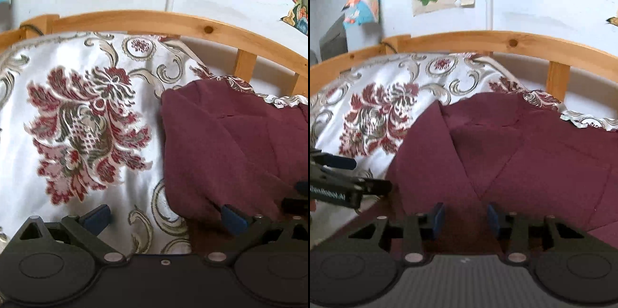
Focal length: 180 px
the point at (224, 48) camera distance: 13.5 inches.
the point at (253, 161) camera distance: 8.1 inches.
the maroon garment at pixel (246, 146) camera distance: 8.6 inches.
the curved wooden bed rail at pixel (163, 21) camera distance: 12.2 inches.
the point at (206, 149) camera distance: 7.4 inches.
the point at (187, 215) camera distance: 6.5 inches.
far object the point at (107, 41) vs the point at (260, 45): The point at (260, 45).
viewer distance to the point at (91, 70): 8.4 inches.
